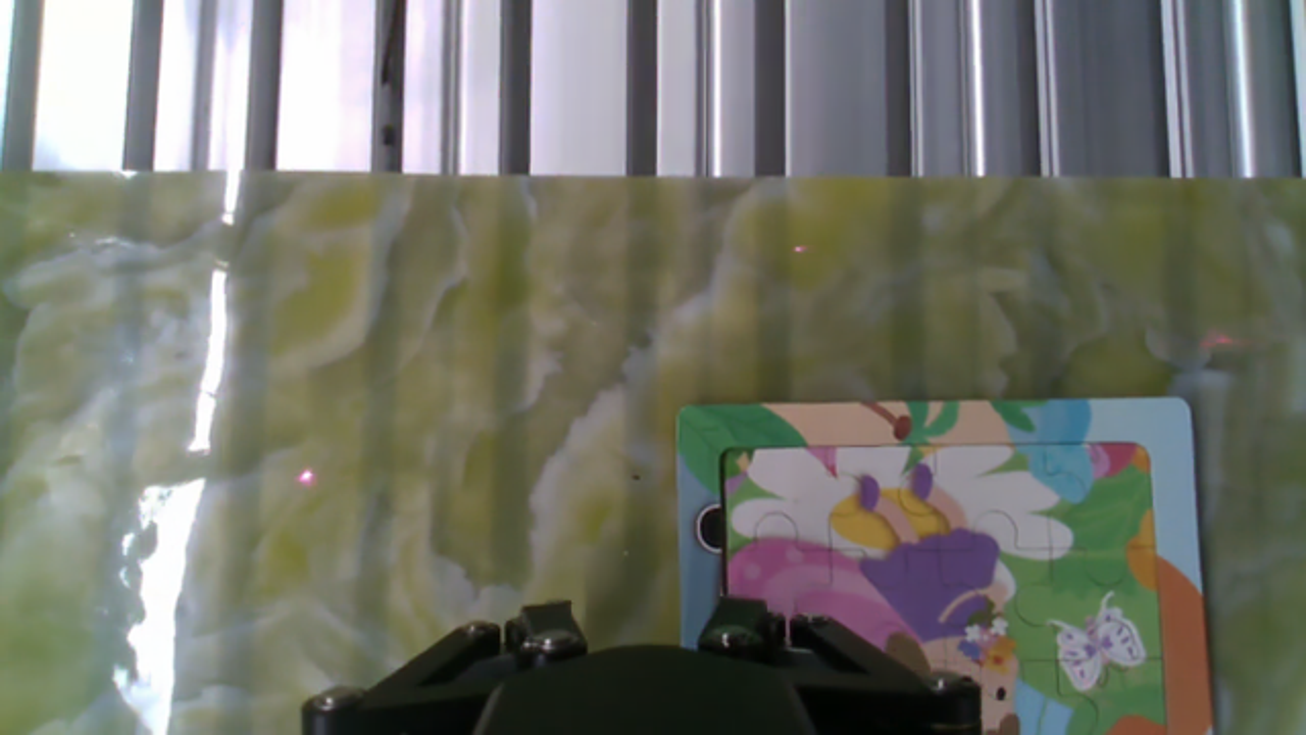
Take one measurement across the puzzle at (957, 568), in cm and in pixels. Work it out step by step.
Actual size: about 14.5 cm
Edge pixels: (682, 573), (1196, 565)
Apparent size = sqrt((1196 - 682)^2 + (573 - 565)^2) = 514 px
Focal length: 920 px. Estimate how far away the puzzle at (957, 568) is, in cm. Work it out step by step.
Distance = focal length * actual size / apparent size = 920 * 14.5 / 514 = 26.0 cm
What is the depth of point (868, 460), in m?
0.27
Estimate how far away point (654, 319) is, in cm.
27.8
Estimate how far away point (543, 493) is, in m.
0.27
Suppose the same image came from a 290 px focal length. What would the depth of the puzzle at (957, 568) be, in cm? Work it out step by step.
Distance = focal length * actual size / apparent size = 290 * 14.5 / 514 = 8.2 cm
